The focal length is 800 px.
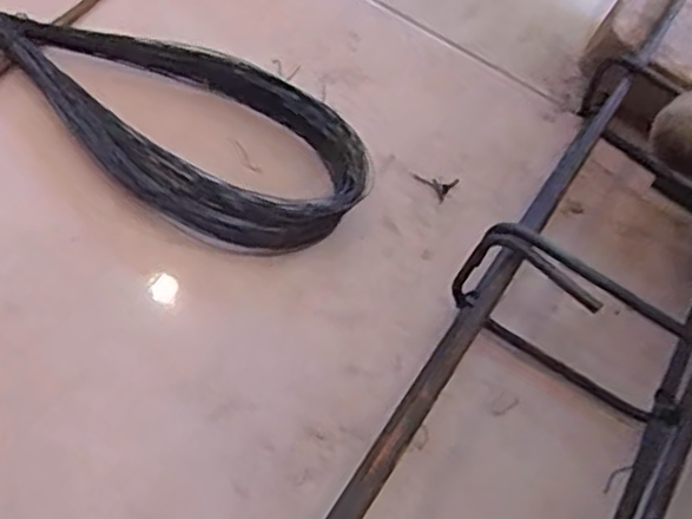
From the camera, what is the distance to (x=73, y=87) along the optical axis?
0.525 metres

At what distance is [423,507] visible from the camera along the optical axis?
0.448 metres

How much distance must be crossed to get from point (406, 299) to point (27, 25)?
32.7 cm

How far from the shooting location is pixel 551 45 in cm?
65.2

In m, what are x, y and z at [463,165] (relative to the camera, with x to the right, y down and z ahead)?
(0.085, -0.069, 0.583)

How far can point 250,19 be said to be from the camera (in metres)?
0.606

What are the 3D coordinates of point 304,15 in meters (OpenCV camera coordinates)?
(-0.033, -0.195, 0.619)

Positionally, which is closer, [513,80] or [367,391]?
[367,391]

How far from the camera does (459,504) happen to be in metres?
0.453

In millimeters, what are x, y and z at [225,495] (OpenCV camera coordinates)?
(-65, 124, 433)

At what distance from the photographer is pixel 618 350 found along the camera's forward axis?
515 millimetres

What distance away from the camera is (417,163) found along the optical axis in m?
0.571

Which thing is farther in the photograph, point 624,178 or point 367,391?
point 624,178

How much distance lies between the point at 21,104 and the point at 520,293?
35.8 centimetres

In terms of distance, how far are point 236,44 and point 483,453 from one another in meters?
0.340

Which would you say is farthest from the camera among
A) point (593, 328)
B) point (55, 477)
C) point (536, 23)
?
point (536, 23)

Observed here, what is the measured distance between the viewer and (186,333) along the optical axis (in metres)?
0.473

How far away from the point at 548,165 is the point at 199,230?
10.21 inches

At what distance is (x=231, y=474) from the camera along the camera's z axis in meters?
0.440

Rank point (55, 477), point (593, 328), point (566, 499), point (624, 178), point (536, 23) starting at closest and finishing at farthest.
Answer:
point (55, 477) → point (566, 499) → point (593, 328) → point (624, 178) → point (536, 23)

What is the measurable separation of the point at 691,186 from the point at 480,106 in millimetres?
157

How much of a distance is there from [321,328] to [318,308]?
13mm

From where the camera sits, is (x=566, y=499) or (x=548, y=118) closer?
(x=566, y=499)
